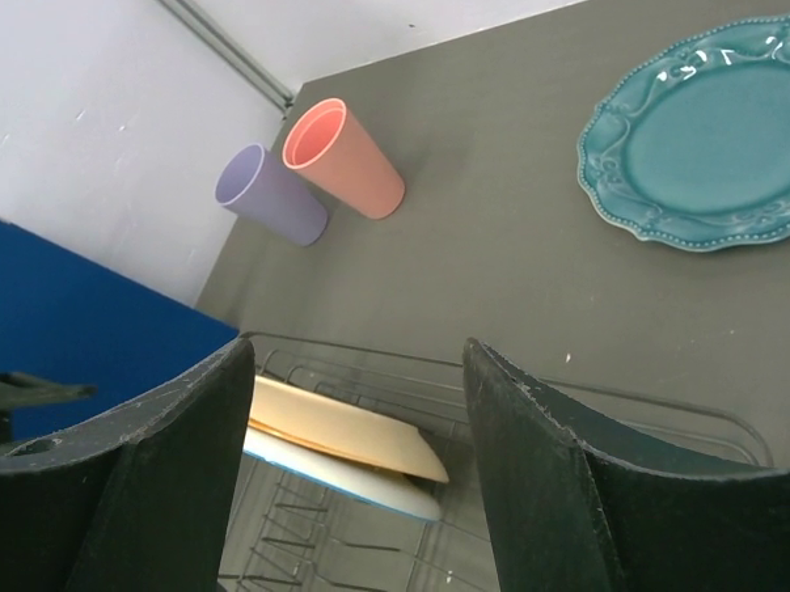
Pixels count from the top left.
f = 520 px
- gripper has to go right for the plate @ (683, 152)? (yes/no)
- yes
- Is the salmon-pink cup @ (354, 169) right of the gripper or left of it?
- left
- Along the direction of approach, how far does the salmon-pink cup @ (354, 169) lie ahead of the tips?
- 35.1 cm
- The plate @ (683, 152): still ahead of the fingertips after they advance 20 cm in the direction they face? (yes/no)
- yes
